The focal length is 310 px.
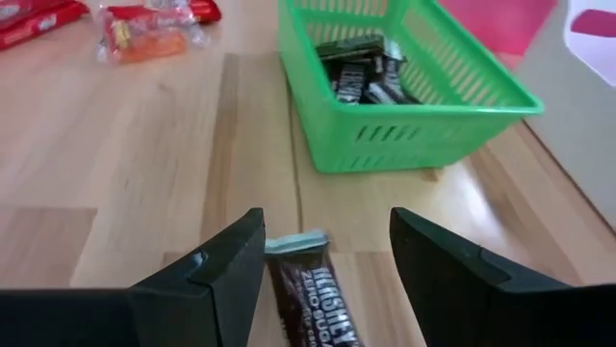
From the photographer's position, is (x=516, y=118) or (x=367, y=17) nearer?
(x=516, y=118)

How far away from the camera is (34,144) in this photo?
0.481 ft

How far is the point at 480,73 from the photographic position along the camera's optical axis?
0.179 metres

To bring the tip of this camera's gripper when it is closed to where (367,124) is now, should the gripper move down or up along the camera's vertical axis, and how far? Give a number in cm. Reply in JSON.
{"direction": "up", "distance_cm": 3.8}

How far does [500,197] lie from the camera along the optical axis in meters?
0.188

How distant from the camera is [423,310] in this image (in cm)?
8.4

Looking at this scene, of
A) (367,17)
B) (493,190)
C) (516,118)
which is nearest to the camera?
(516,118)

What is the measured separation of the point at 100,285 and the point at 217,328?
0.260 feet

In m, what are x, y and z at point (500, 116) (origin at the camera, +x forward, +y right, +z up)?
(0.142, 0.089, 0.025)

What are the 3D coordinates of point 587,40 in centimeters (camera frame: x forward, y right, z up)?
(25.7, 23.3, 10.9)

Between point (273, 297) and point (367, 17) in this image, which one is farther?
point (367, 17)

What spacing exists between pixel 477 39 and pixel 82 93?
0.339 meters

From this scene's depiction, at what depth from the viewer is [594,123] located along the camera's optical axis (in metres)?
0.193

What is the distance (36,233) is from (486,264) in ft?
0.506

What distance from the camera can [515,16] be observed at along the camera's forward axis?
293 mm

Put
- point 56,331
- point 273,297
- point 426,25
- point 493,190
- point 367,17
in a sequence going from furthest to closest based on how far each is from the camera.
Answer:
1. point 367,17
2. point 426,25
3. point 493,190
4. point 273,297
5. point 56,331

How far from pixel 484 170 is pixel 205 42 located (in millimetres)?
213

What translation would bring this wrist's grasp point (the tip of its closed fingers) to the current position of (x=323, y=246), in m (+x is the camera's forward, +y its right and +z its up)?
(0.029, -0.003, -0.014)

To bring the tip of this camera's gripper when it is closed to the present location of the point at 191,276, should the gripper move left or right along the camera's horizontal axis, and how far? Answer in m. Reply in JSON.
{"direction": "left", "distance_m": 0.033}

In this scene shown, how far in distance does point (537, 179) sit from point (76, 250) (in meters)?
0.259

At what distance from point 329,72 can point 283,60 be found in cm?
3.4

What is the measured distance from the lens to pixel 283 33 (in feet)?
0.652

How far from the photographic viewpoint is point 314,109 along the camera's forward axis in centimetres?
14.5

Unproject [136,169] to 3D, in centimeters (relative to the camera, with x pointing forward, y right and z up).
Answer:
(14.9, -8.1, 0.1)

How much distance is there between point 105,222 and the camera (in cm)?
13.0

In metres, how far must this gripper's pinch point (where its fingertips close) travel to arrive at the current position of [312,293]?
0.031

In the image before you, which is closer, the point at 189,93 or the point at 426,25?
the point at 189,93
